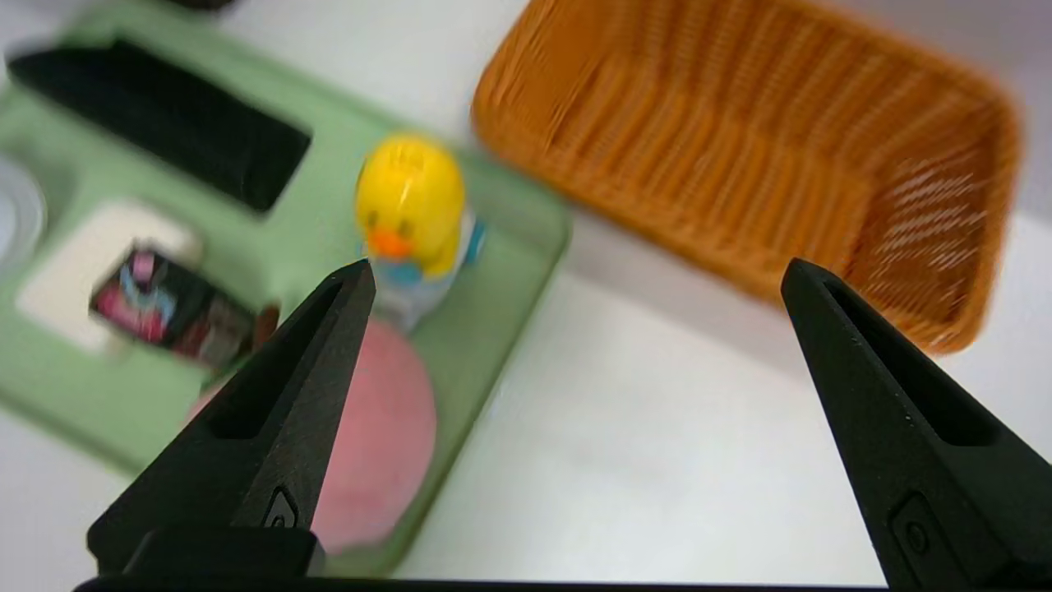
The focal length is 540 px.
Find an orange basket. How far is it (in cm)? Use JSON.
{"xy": [758, 130], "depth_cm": 39.6}
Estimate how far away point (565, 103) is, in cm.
38.3
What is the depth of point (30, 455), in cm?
29.0
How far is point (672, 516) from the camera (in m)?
0.31
